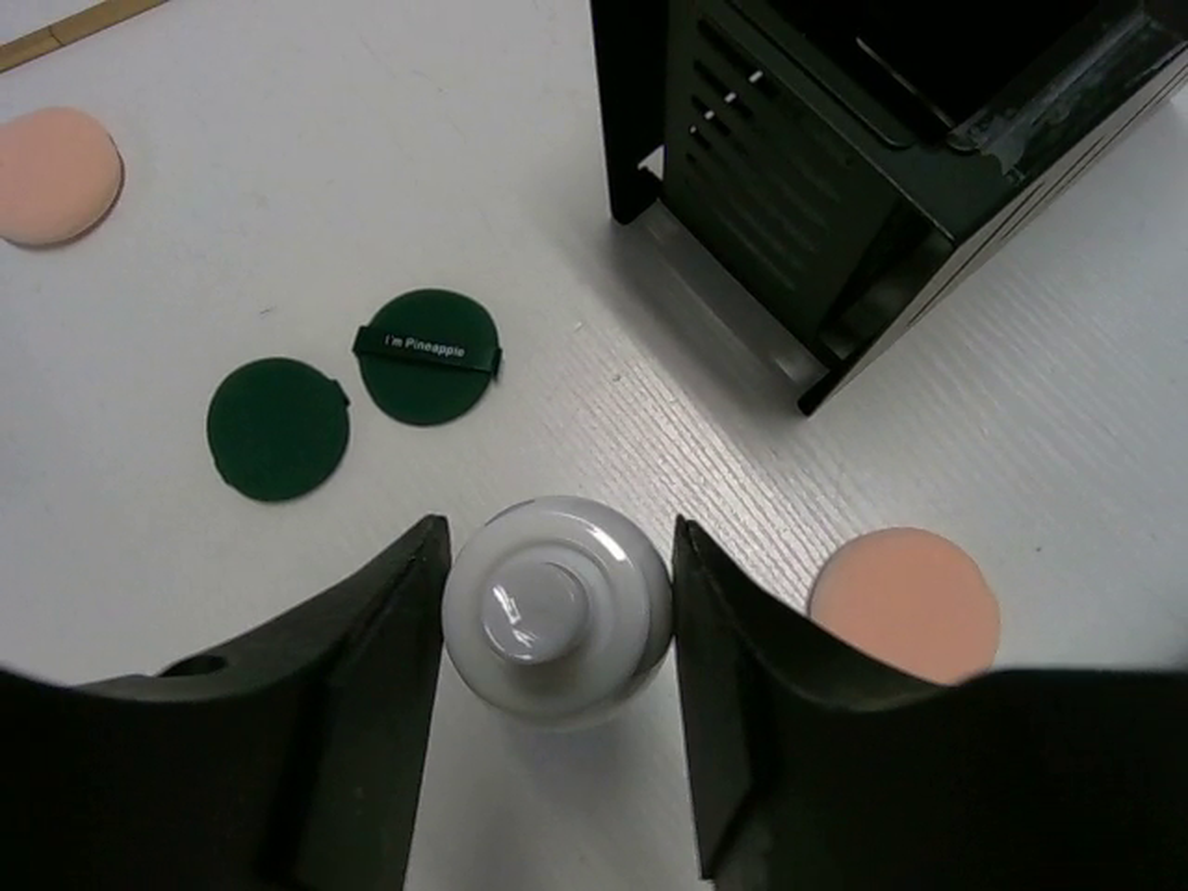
Working right-to-left across the frame, which of the green disc at pixel [279, 426] and the white bottle at pixel [559, 594] gets handled last, the white bottle at pixel [559, 594] or the green disc at pixel [279, 426]? Answer: the green disc
Raising the minimum range of a depth filter until one of the green disc at pixel [279, 426] or the white bottle at pixel [559, 594] is dropped, which goes first? Answer: the white bottle
Ignoring the half of the frame that the part of the black organizer box at pixel [860, 147] is missing from, which half remains to look at, left or right? Answer: right
Which direction, left or right, must x grow across the image so that the green disc at pixel [279, 426] gets a smaller x than the white bottle at pixel [559, 594]? Answer: right
